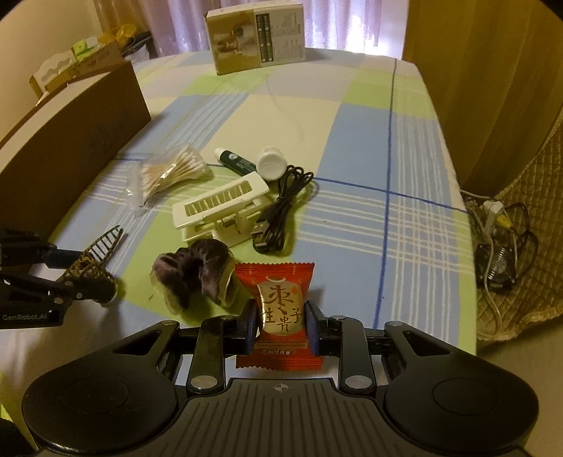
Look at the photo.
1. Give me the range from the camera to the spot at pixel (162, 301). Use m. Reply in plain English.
The distance between the lens and the spot at pixel (162, 301) is 0.200 m.
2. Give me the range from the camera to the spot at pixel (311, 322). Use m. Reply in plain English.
The distance between the lens and the spot at pixel (311, 322) is 0.109 m.
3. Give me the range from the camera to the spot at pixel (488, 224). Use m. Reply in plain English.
The distance between the lens and the spot at pixel (488, 224) is 0.530 m.
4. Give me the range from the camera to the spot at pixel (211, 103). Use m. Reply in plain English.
The distance between the lens and the spot at pixel (211, 103) is 0.368 m.
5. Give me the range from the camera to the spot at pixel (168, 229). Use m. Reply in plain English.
The distance between the lens and the spot at pixel (168, 229) is 0.241 m.
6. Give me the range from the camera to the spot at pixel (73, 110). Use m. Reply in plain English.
The distance between the lens and the spot at pixel (73, 110) is 0.223 m.
